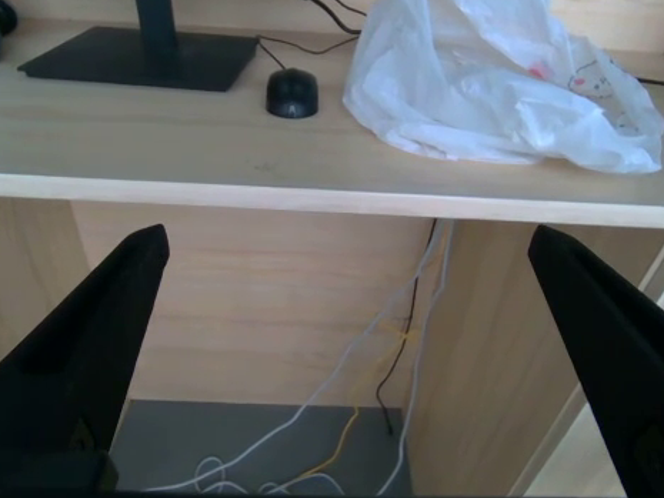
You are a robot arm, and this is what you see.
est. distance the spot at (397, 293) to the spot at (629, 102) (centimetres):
57.1
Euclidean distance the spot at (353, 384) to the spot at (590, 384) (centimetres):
104.4
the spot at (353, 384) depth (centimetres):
110.0
